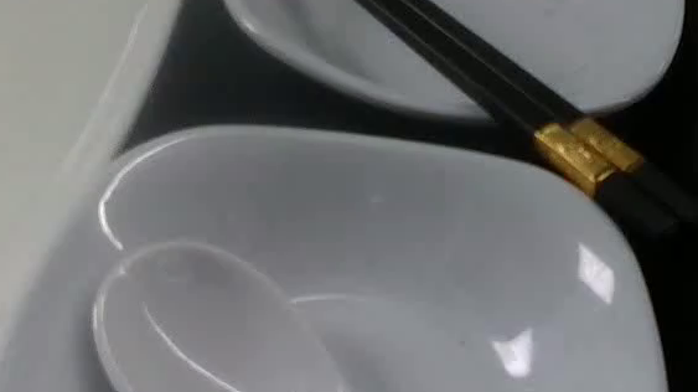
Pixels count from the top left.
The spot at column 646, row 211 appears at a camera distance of 0.228 m.
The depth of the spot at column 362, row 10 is 0.304 m.
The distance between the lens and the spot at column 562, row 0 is 0.328 m.
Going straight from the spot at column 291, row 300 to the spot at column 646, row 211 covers 0.077 m.
